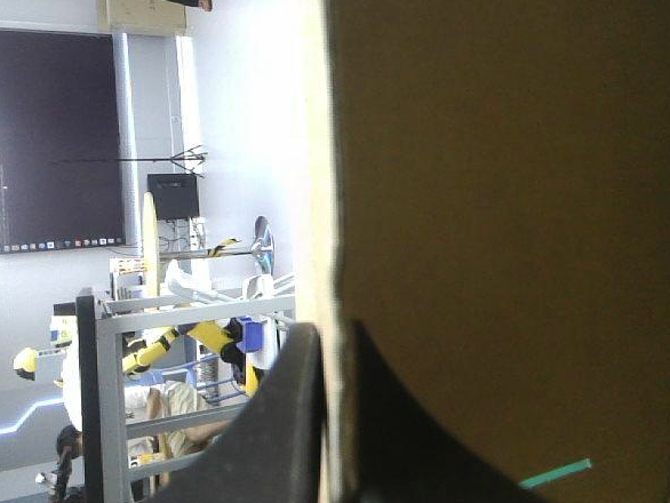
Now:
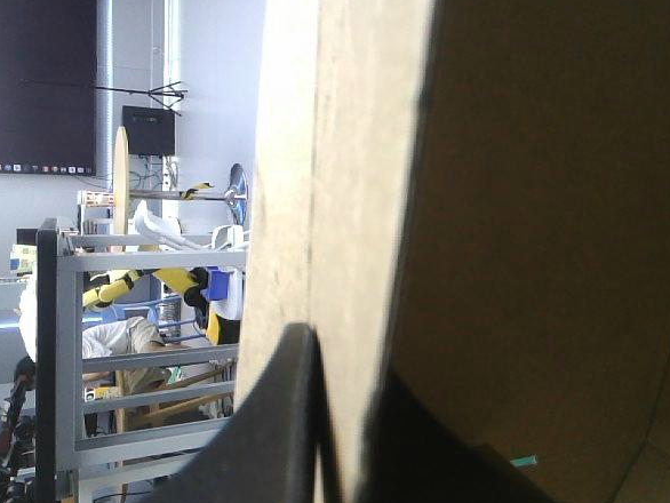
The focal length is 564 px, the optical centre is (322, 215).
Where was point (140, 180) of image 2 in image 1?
[168, 244]
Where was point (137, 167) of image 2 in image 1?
[165, 231]
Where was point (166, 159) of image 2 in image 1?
[192, 221]
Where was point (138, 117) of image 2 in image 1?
[163, 183]
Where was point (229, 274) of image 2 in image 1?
[262, 324]
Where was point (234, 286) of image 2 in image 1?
[269, 335]
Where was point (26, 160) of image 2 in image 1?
[59, 237]
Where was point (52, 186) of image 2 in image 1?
[84, 259]
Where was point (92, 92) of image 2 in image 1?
[117, 164]
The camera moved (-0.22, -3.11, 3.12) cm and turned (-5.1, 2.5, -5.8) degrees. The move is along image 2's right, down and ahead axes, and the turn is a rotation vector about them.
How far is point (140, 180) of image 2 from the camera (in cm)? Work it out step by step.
Match in image 1: (168, 244)
Lens distortion: small
Without the rotation = (168, 244) rotated by (5.1, -2.5, 5.8) degrees = (142, 177)
Parallax in y = 177 − 180 = -3 px, too small to triangulate
Estimated depth ≈ 534.8 cm
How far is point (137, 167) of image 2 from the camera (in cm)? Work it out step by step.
Match in image 1: (165, 231)
Lens distortion: small
Without the rotation = (165, 231) rotated by (5.1, -2.5, 5.8) degrees = (139, 163)
Parallax in y = 163 − 167 = -4 px, too small to triangulate
Estimated depth ≈ 535.0 cm
